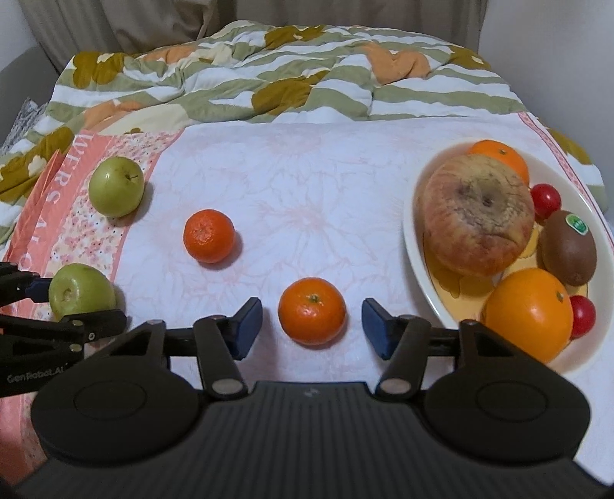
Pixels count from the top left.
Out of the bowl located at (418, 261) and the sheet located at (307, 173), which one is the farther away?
The sheet.
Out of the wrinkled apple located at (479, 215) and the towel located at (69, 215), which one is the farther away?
The towel.
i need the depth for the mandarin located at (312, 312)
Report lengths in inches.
5.7 inches.
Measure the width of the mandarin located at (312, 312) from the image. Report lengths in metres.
0.037 metres.
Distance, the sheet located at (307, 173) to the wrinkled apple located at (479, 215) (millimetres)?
145 millimetres.
